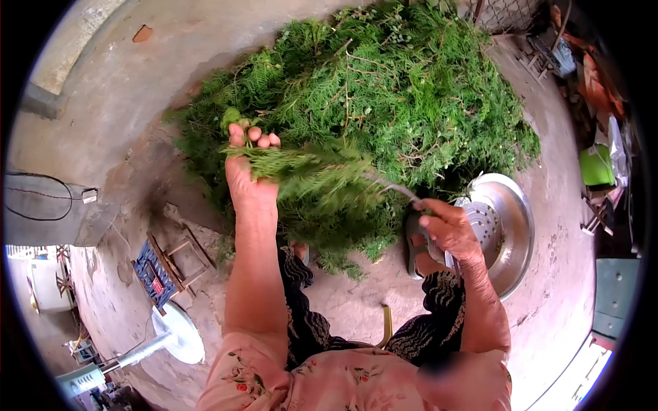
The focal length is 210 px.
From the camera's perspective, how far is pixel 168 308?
71.1 centimetres

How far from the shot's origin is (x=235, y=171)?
243mm

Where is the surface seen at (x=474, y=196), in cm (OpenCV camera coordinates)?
(58.7, -3.3, 67.3)

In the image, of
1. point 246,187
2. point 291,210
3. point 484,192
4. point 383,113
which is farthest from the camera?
point 484,192

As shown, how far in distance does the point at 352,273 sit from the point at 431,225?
474 millimetres

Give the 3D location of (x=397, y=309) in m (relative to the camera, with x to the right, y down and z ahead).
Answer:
(0.273, 0.391, 0.683)

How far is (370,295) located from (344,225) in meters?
0.313

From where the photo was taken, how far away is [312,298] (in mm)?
726

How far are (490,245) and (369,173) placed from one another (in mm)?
743

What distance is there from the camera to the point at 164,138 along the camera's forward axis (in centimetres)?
66.1

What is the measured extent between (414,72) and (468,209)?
53.8 centimetres

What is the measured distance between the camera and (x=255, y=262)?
24.9 centimetres

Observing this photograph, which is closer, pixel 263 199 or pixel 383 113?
pixel 263 199

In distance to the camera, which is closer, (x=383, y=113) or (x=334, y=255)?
(x=383, y=113)

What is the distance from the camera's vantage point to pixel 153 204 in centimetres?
80.8

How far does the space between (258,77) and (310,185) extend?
1.377ft

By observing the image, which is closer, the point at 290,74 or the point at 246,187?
the point at 246,187

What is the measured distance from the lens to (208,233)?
0.788m

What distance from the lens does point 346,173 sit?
296 mm

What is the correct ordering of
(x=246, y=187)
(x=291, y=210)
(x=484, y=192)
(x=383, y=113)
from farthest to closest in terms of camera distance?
(x=484, y=192) > (x=291, y=210) > (x=383, y=113) > (x=246, y=187)

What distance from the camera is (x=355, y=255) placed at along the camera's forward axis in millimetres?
720

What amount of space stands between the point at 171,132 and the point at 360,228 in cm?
81.1

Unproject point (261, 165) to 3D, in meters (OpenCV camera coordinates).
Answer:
(-0.079, -0.049, 0.253)
